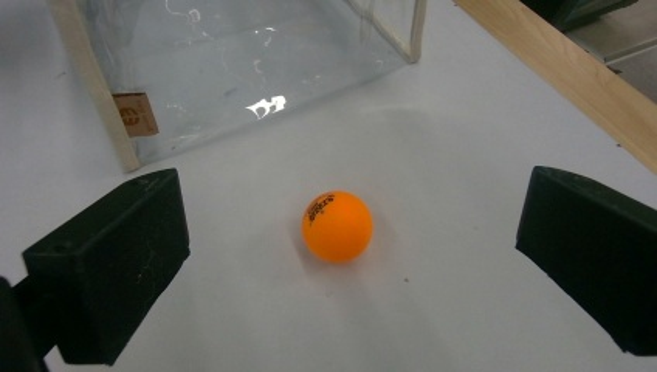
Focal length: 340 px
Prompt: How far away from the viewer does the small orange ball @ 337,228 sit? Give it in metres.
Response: It's roughly 0.18 m from the lens.

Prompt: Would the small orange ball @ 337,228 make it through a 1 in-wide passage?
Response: nope

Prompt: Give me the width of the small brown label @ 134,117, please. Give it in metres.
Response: About 0.02 m.

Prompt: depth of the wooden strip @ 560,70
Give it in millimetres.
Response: 322 mm or so.

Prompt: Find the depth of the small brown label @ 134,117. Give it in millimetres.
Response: It's about 201 mm away.

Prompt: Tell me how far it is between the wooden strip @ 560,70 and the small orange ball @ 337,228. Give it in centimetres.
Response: About 30 cm apart.

